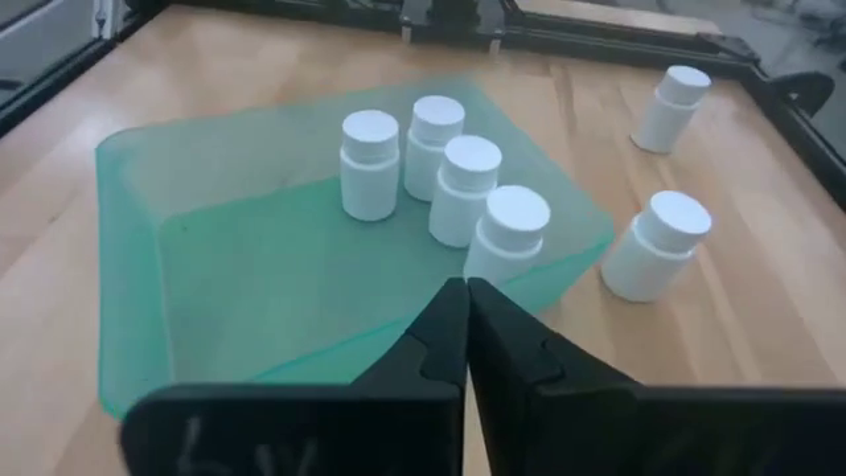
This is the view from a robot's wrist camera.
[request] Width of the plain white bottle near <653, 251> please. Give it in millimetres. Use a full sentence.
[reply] A grasp on the plain white bottle near <653, 251> requires a jaw opening of about 40 mm.
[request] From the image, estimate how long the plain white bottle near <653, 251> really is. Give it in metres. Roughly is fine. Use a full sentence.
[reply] The estimated length of the plain white bottle near <653, 251> is 0.08 m.
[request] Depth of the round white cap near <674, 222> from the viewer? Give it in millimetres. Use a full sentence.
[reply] Measured from the camera, the round white cap near <674, 222> is 248 mm away.
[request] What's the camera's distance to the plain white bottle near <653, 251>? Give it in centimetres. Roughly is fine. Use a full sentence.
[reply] Along the camera's viewing axis, the plain white bottle near <653, 251> is 26 cm out.
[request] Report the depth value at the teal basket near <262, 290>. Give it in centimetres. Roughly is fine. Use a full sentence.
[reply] In this image, the depth of the teal basket near <262, 290> is roughly 27 cm.
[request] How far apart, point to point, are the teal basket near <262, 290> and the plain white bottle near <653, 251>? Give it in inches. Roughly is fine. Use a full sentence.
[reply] The actual distance between the teal basket near <262, 290> and the plain white bottle near <653, 251> is close to 9 in.
